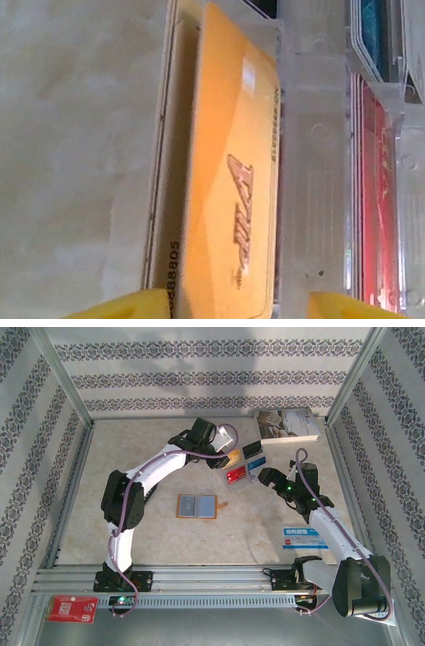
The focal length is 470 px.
The distance from the fingertips to the orange card at (225, 225) is 1 in.
